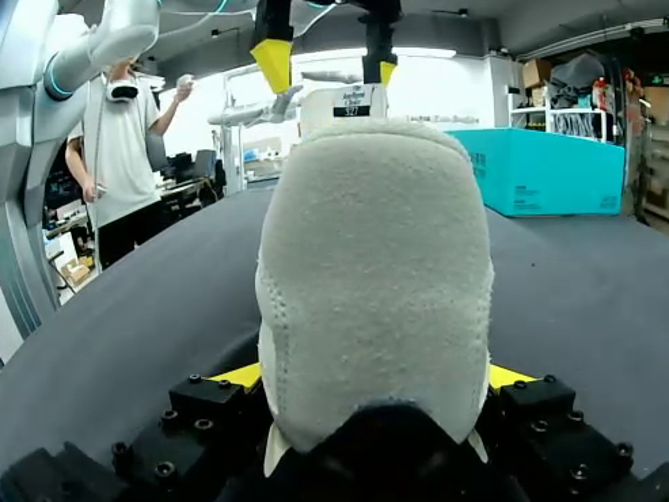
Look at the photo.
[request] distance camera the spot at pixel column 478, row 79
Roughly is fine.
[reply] around 12 feet
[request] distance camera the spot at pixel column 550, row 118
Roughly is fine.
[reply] around 9 feet
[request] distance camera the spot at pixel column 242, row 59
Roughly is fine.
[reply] around 13 feet
